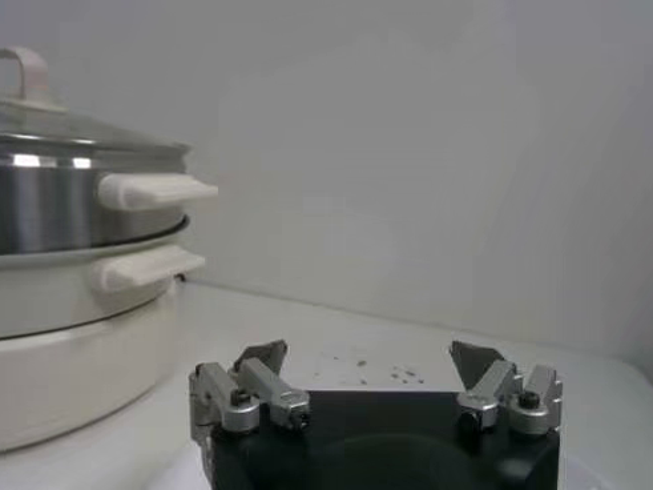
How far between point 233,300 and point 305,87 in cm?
32.5

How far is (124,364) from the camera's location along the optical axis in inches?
14.37

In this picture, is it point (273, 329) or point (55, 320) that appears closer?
point (55, 320)

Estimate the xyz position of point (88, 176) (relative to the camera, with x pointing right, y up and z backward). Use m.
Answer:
(-0.161, 0.046, -0.303)

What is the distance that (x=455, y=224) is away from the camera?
1.934 feet

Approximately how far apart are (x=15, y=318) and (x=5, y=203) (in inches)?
3.09

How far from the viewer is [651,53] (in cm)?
49.1

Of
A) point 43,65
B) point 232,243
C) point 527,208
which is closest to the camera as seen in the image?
point 43,65

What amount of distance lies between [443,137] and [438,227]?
0.394 ft

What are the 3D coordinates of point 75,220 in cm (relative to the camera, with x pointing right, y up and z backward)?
(-17.0, 1.7, -30.2)

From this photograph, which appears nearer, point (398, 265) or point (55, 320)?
point (55, 320)

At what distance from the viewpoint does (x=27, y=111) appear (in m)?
0.346

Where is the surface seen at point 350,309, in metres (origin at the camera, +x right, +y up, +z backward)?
(0.037, -0.097, -0.653)

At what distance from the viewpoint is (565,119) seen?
1.733 feet

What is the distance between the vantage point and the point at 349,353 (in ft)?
1.704

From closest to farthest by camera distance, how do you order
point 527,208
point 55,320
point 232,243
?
point 55,320
point 527,208
point 232,243

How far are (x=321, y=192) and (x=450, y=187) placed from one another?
18.2cm

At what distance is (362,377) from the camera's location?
466 mm

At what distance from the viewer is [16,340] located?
0.303 m

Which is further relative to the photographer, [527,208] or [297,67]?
[297,67]

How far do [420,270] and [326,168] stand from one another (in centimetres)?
19.8

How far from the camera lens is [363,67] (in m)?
0.585
